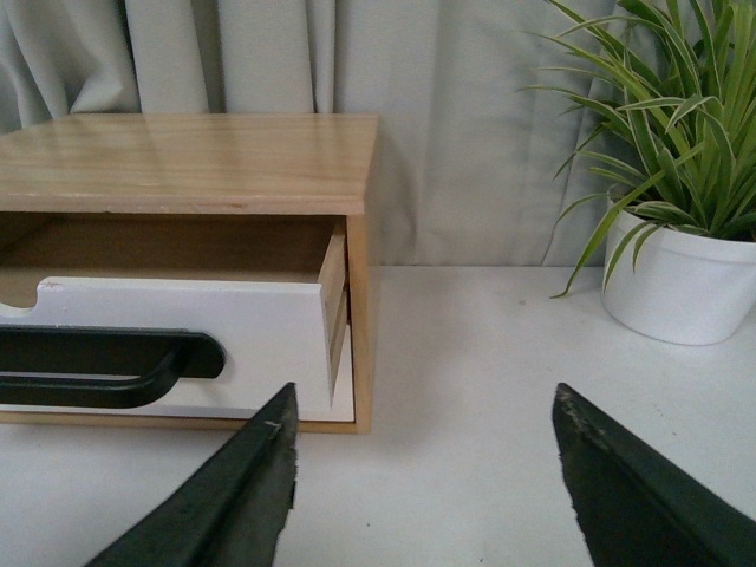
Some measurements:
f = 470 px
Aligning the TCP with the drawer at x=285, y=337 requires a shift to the left.
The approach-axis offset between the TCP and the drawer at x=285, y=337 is 11 cm.
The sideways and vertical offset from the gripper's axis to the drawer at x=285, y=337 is 5 cm left and 7 cm down.
